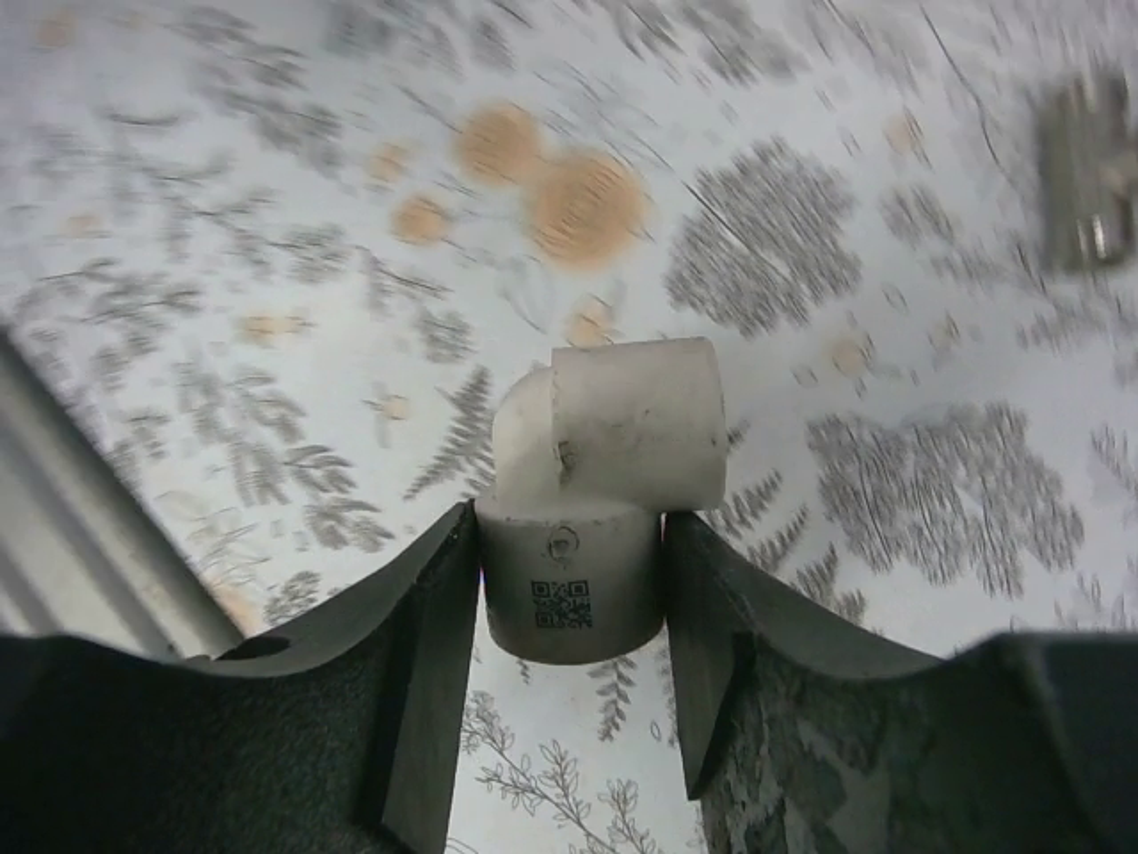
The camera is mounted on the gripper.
the white fitting at (610, 436) measured width ... 4.5 centimeters.
distance camera to the white fitting at (610, 436) ... 12.1 centimeters.
